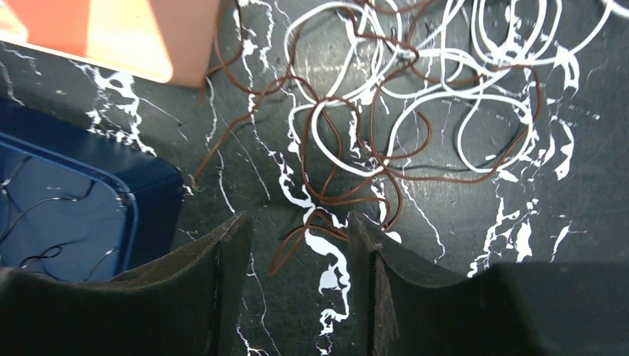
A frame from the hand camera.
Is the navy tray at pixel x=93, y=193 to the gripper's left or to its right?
Left, I think.
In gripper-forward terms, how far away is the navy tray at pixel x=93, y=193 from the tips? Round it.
Close to 0.06 metres.
